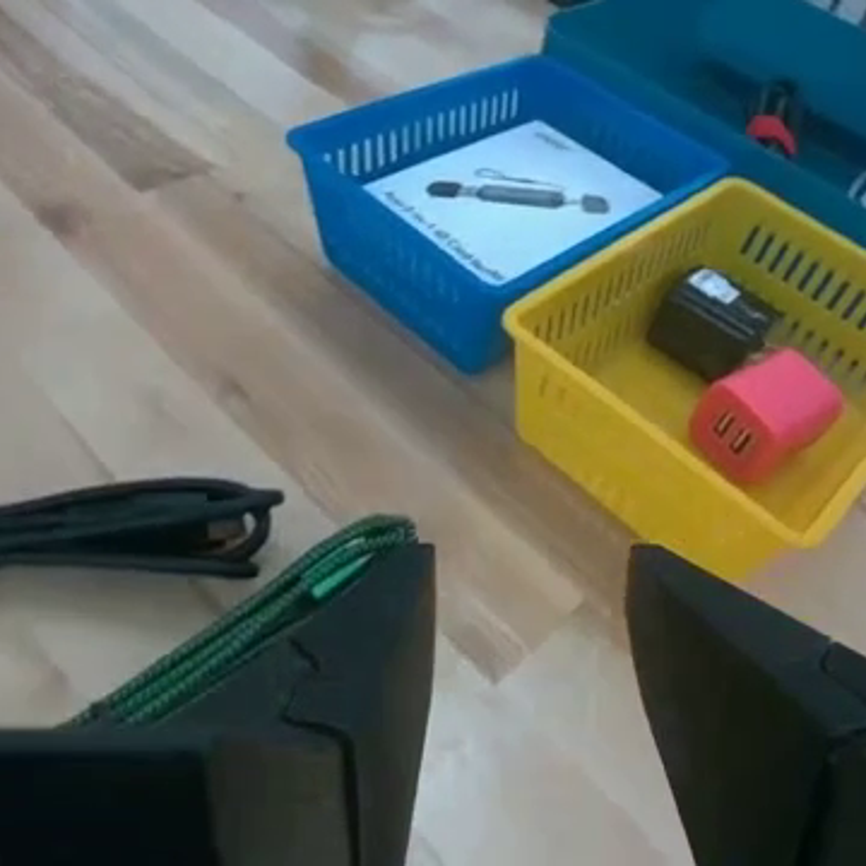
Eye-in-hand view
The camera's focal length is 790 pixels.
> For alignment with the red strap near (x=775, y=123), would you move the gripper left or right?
right
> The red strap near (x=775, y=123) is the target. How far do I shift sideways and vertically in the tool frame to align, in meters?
right 0.165 meters, then up 0.067 meters
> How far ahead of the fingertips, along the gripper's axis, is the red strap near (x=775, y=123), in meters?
0.373 meters
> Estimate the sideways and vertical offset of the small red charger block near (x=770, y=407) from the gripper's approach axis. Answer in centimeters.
right 9.9 centimeters, then down 3.1 centimeters
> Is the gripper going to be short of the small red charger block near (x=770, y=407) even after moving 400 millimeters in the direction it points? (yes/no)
no
